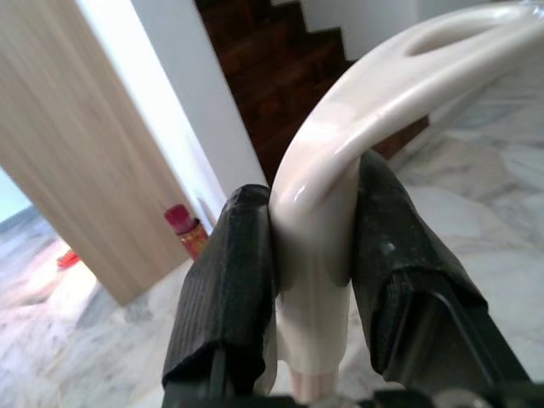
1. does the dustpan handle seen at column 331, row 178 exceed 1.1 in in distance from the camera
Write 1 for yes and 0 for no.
1
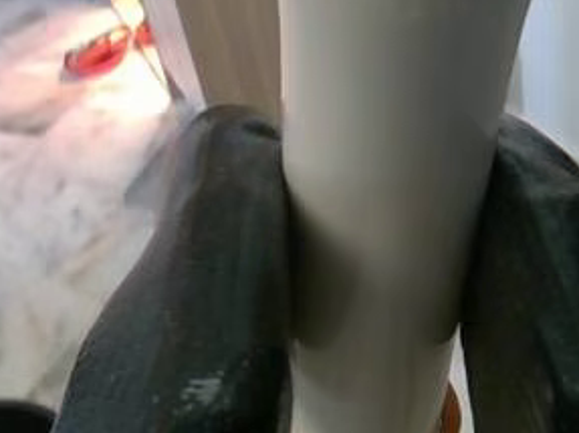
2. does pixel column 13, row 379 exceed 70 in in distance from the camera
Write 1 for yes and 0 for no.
0
